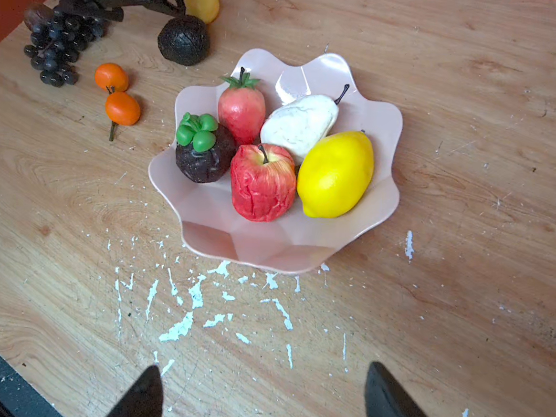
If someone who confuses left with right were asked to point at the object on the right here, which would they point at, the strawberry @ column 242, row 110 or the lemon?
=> The strawberry
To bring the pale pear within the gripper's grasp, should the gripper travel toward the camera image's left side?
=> No
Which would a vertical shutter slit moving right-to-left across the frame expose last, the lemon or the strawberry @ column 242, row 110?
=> The strawberry
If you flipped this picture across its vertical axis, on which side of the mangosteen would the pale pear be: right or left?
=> Left
